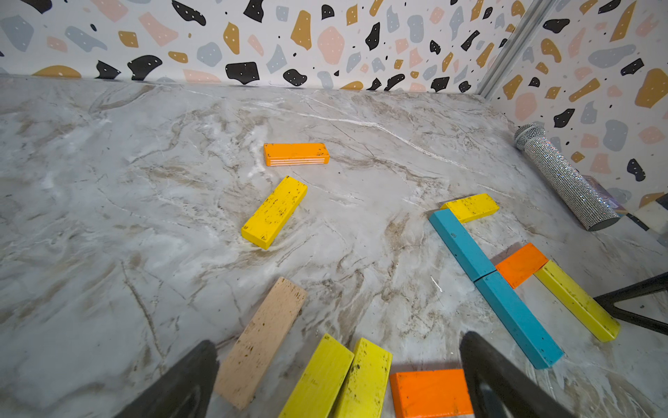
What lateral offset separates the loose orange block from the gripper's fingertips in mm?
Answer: right: 80
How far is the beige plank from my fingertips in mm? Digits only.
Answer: 106
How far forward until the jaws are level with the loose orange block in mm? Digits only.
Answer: 45
